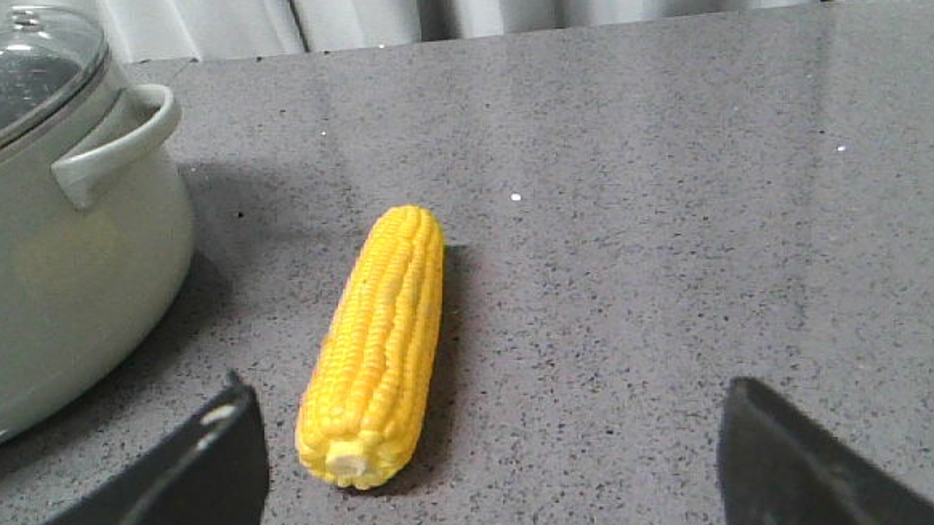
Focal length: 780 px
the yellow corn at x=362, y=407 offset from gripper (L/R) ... Left: 1.8 in.
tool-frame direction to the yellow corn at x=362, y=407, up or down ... Down.
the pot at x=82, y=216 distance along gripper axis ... 9.3 in.
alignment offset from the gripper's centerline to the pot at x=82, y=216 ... Left: 7.0 in, down: 2.0 in.
